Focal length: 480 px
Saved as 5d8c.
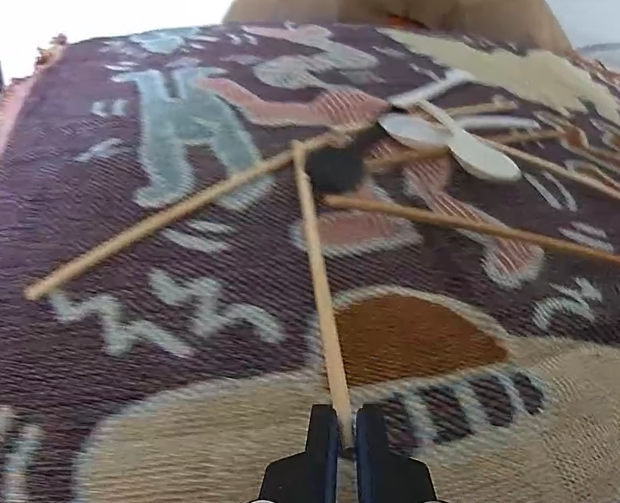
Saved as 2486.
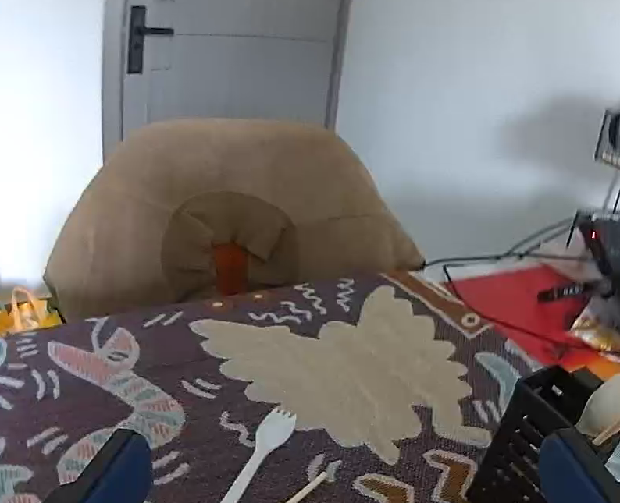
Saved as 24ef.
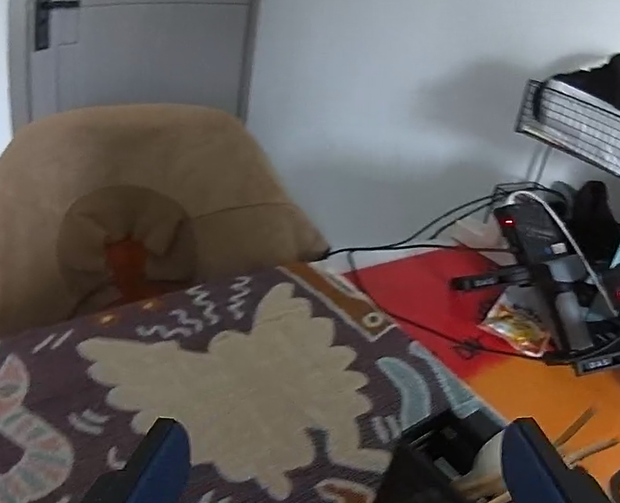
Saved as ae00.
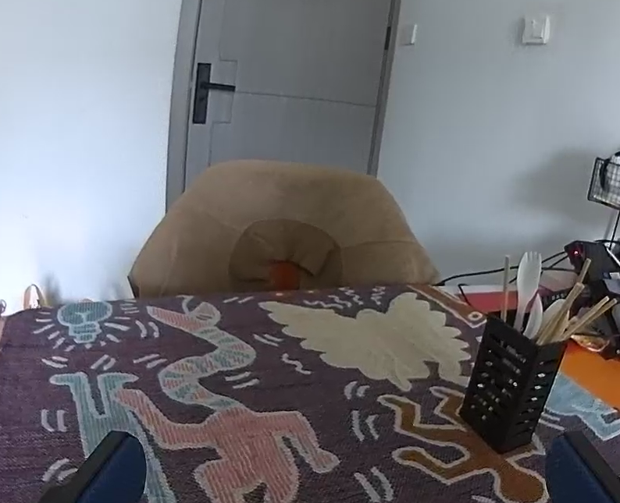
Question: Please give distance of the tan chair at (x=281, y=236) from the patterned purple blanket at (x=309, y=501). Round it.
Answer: 62 centimetres

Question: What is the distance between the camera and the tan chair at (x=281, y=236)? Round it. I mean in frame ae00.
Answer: 92 centimetres

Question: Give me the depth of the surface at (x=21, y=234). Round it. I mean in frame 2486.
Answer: 150 centimetres

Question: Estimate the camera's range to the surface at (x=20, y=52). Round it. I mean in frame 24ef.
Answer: 121 centimetres

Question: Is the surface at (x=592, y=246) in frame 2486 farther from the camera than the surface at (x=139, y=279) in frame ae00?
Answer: nope

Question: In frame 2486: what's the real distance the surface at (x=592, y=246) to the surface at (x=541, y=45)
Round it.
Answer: 64 centimetres

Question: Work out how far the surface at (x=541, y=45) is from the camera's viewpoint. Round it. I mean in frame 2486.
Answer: 94 centimetres

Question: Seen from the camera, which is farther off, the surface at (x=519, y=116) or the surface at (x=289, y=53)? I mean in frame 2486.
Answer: the surface at (x=289, y=53)

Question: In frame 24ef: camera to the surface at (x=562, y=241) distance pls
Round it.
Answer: 57 centimetres

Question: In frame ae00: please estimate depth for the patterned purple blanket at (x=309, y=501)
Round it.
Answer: 34 centimetres

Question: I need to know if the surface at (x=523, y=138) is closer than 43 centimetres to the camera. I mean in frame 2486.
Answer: nope

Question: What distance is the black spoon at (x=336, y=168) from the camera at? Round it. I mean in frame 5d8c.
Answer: 25 centimetres

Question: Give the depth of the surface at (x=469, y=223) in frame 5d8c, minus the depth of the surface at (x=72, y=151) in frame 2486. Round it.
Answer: -125 centimetres

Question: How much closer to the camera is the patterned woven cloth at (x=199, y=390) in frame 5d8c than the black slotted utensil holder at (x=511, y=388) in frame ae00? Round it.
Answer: 25 centimetres

